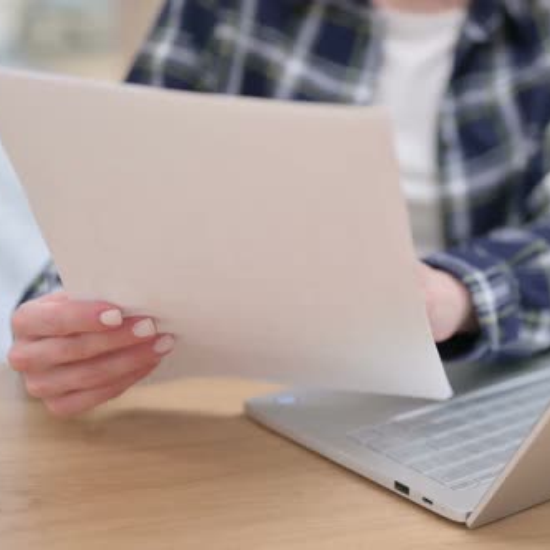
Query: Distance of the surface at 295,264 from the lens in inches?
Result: ~39.4 inches
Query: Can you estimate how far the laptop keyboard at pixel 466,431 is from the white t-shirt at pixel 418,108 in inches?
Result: ~22.4 inches
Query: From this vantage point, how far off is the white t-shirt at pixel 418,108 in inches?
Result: ~64.2 inches
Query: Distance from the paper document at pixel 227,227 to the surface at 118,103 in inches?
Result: ~3.8 inches
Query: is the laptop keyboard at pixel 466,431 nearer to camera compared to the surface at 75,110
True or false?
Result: false
